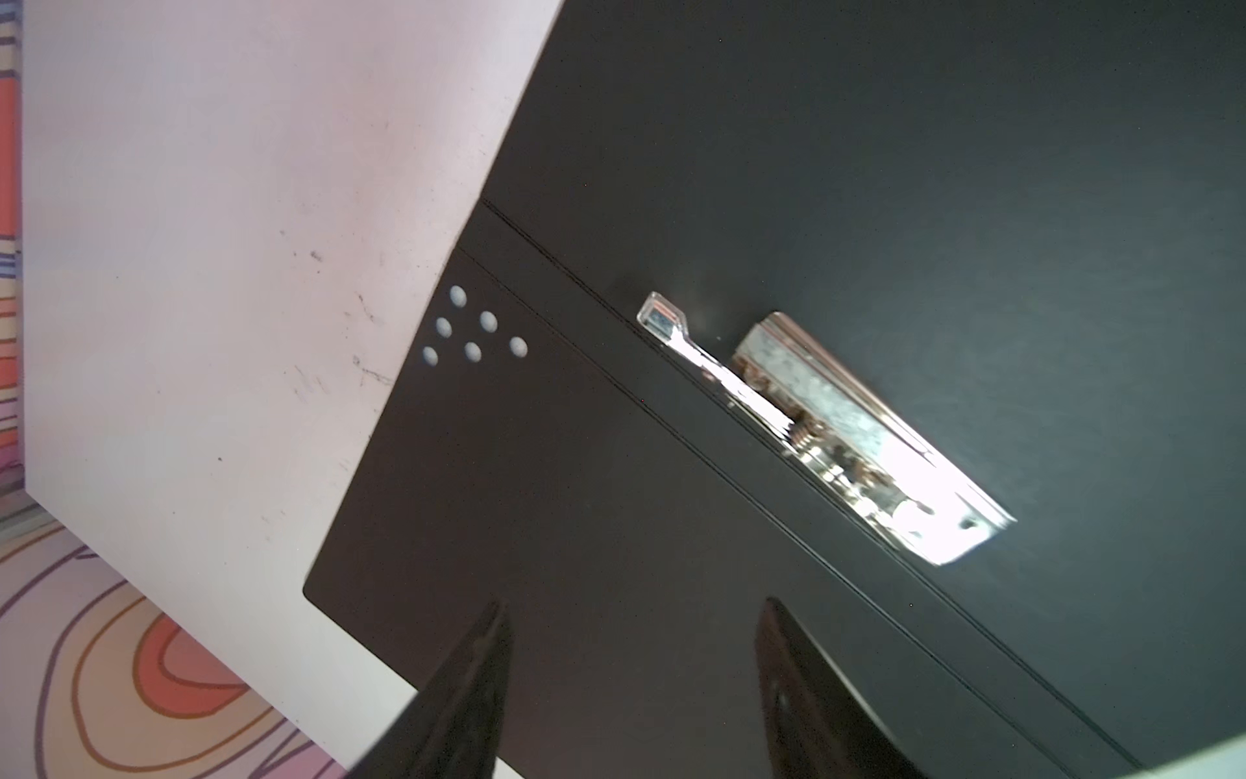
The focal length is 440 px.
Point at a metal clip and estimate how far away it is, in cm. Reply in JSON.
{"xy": [837, 428], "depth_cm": 14.7}
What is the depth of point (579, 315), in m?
0.160
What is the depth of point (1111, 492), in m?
0.131
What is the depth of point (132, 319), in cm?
23.2
